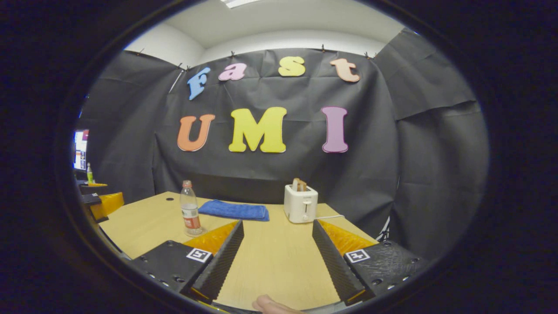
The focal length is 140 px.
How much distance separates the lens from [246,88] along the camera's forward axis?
0.80m

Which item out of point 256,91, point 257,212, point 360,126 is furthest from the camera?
point 256,91

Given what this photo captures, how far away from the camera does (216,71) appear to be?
843mm

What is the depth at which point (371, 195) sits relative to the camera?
0.70 metres

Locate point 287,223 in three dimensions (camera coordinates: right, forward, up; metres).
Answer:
(0.040, 0.581, -0.323)

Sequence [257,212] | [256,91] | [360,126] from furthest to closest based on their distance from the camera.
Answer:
1. [256,91]
2. [360,126]
3. [257,212]

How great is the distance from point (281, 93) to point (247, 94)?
22.0 centimetres

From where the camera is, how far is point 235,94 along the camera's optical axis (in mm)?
812

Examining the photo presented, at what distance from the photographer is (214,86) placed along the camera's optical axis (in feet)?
2.77

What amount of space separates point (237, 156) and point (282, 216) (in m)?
0.46

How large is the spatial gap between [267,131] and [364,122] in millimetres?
593

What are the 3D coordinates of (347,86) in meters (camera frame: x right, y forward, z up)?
(0.437, 0.704, 0.543)

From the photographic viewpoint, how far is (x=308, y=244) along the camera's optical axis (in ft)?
1.30

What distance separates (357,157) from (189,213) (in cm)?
85.9

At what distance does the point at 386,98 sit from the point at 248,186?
1116mm

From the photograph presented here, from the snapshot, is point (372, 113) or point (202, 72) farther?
point (202, 72)

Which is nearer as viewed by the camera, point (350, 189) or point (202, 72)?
point (350, 189)

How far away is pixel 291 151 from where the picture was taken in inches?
30.44

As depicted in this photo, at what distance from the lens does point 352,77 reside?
2.272ft

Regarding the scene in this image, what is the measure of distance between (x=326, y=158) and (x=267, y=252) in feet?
1.99

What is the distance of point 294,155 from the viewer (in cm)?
77.1

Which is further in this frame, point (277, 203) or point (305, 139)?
point (277, 203)

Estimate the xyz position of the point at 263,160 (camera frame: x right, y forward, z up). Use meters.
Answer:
(-0.089, 0.796, -0.001)
